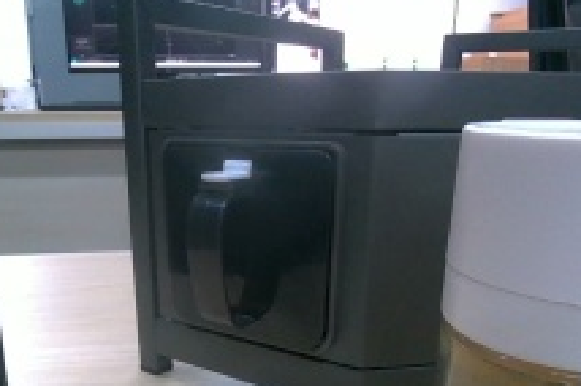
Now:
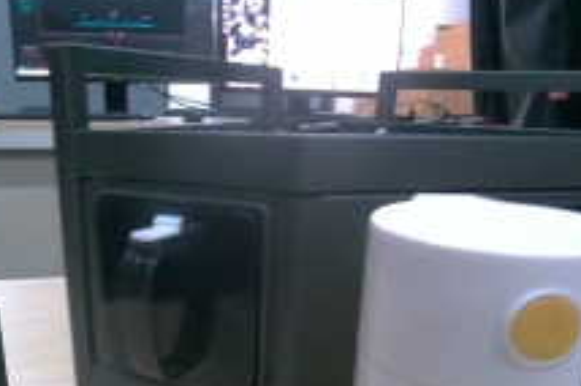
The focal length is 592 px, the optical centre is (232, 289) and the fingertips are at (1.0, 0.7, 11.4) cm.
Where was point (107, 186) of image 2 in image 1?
[174, 135]
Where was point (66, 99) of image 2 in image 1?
[134, 50]
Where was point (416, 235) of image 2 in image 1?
[518, 133]
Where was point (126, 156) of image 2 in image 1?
[194, 103]
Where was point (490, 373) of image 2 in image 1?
out of view
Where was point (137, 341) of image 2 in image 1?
[205, 287]
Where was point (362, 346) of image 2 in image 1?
[451, 263]
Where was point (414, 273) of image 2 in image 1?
[515, 172]
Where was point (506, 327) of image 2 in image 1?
out of view
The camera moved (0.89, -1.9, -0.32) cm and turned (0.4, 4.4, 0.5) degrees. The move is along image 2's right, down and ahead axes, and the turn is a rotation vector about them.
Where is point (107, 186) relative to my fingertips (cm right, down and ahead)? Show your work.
In image 1: (174, 135)
Lens distortion: small
With the camera's turn undone = (174, 135) rotated by (-0.4, -4.4, -0.5) degrees = (126, 139)
Disparity in y = 139 - 186 = -47 px
Pixels from centre = 139 - 289 = -150 px
Depth = (focal length × move down - pixels from centre × move ahead) / disparity = (592 × (-1.9) - (-150) × (-0.32)) / (-47) = (-1124.8 - 48) / (-47) = -1172.8 / (-47) = 25.0 cm
Right of the camera = (x - centre x) × depth / focal length = (107 - 232) × 25.0 / 592 = -5.3 cm
Down from the camera = (y - centre y) × depth / focal length = (186 - 289) × 25.0 / 592 = -4.3 cm
From the fingertips = (right, down, depth) - fingertips = (-5.3, -4.3, 25.0) - (1.0, 0.7, 11.4) = (-6.3, -5.0, 13.6) cm
Would the fingertips close on that exact spot? no
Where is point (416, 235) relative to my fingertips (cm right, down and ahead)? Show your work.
In image 1: (518, 133)
Lens distortion: small
With the camera's turn undone = (518, 133) rotated by (-0.4, -4.4, -0.5) degrees = (462, 140)
Disparity in y = 140 - 235 = -95 px
Pixels from centre = 140 - 289 = -149 px
Depth = (focal length × move down - pixels from centre × move ahead) / disparity = (592 × (-1.9) - (-149) × (-0.32)) / (-95) = (-1124.8 - 47.68) / (-95) = -1172.48 / (-95) = 12.3 cm
Right of the camera = (x - centre x) × depth / focal length = (416 - 232) × 12.3 / 592 = 3.8 cm
Down from the camera = (y - centre y) × depth / focal length = (235 - 289) × 12.3 / 592 = -1.1 cm
From the fingertips = (right, down, depth) - fingertips = (3.8, -1.1, 12.3) - (1.0, 0.7, 11.4) = (2.8, -1.8, 0.9) cm
Would the fingertips close on that exact spot? maybe
